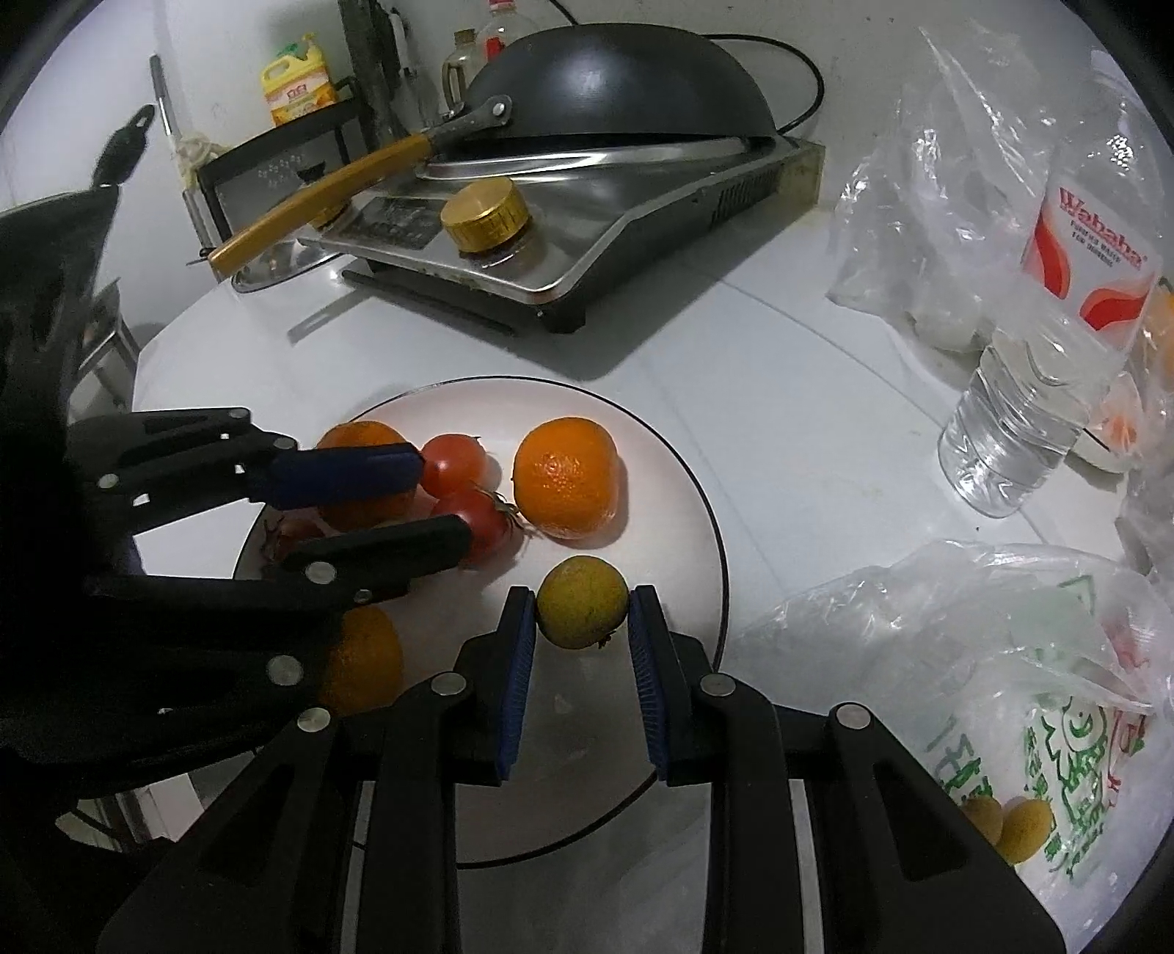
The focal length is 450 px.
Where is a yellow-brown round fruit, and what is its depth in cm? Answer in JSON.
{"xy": [585, 591], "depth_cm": 11.3}
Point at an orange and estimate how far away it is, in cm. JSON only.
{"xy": [569, 461], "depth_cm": 14.0}
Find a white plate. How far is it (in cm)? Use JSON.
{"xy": [580, 770], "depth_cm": 10.7}
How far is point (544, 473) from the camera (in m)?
0.141
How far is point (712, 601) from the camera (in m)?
0.120
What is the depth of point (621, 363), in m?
0.235
